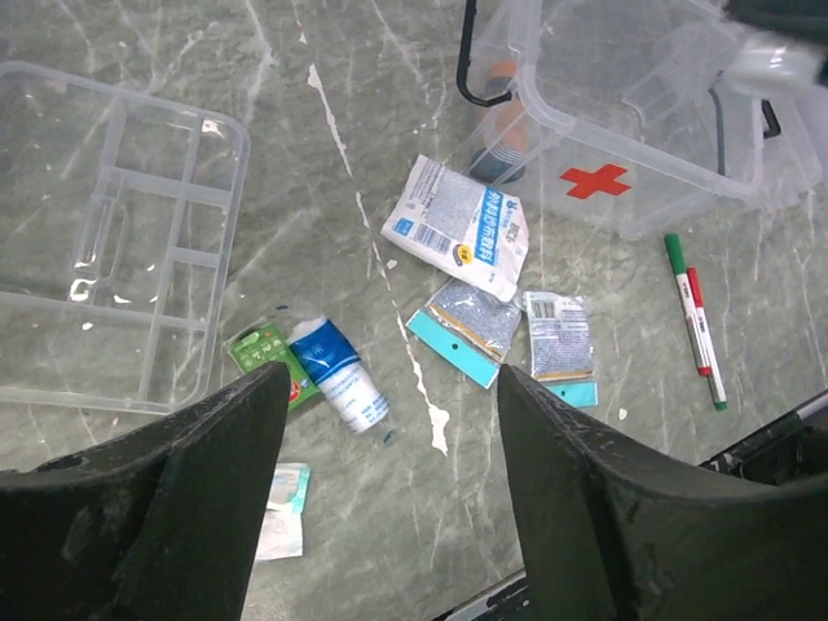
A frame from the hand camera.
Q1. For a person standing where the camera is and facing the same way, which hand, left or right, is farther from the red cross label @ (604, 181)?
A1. Left.

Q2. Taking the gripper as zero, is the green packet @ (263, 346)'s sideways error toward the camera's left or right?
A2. Left.

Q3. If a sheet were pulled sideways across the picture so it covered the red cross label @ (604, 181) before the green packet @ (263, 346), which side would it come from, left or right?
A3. Right.

